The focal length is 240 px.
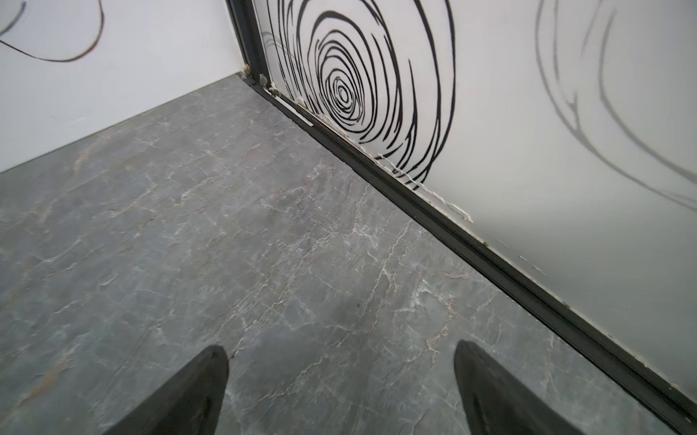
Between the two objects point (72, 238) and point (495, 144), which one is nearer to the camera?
point (495, 144)

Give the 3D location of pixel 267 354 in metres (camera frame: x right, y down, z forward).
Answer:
(-0.052, 0.092, 0.171)

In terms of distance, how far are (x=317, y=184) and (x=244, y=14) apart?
0.30m

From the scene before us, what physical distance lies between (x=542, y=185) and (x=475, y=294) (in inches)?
3.65

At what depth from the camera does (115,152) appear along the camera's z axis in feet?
0.98

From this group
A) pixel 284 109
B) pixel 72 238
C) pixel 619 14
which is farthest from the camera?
pixel 284 109

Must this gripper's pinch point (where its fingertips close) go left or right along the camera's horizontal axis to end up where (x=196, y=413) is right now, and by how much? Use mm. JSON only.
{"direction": "left", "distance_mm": 44}

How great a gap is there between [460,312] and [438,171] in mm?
136

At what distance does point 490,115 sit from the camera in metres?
0.19

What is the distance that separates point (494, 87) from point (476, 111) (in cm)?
2.1

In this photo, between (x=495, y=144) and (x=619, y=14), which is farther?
(x=495, y=144)

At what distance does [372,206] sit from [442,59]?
129 millimetres

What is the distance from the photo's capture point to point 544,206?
0.622 feet

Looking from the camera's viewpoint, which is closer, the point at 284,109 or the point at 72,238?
the point at 72,238

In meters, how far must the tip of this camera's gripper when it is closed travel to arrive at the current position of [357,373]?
0.09

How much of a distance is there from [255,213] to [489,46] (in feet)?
0.74

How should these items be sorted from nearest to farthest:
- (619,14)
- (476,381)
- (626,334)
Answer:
(476,381) < (619,14) < (626,334)

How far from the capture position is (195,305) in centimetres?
19.2

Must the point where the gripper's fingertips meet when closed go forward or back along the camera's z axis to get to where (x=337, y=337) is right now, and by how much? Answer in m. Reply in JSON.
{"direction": "forward", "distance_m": 0.081}

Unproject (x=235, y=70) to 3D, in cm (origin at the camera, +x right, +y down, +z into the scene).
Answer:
(-18.3, -23.6, 42.3)

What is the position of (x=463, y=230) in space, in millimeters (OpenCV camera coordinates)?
(132, 15, 260)

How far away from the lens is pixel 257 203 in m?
0.25

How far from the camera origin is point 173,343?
17.8 centimetres

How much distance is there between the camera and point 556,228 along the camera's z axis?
0.19 meters

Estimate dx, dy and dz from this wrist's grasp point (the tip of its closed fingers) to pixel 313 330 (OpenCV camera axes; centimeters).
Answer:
(-1.9, 2.9, 8.4)

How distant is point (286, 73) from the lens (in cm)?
40.3

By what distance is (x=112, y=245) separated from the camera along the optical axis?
0.23 meters
